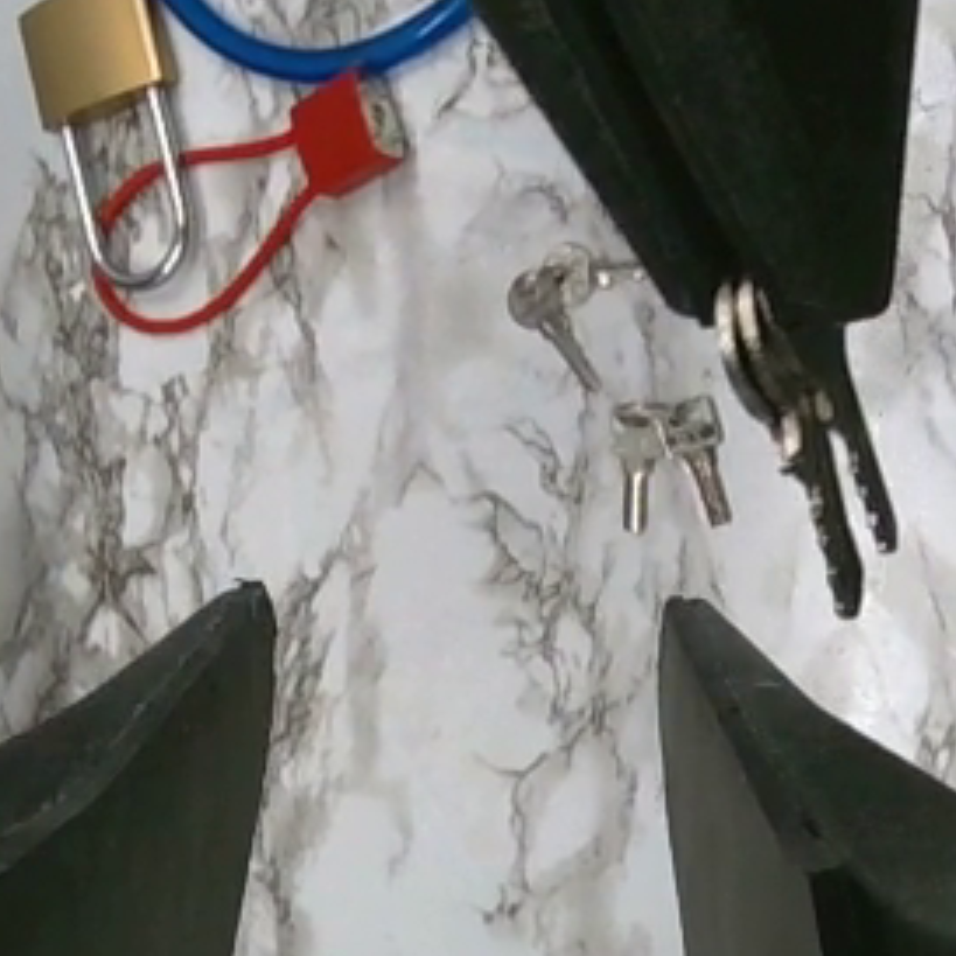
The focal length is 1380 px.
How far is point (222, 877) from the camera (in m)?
0.122
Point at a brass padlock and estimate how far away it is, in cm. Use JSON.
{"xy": [99, 61], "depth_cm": 49.5}
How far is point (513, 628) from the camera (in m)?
0.464
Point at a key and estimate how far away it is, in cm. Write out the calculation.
Pixel: (691, 425)
Edges: (684, 401), (715, 526)
Size in the image = sqrt((715 - 684)^2 + (526 - 401)^2) = 129 px
Physical size: about 4.1 cm
Distance from the camera = focal length * physical size / size in the image = 1380 * 4.1 / 129 = 43.9 cm
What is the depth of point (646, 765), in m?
0.449
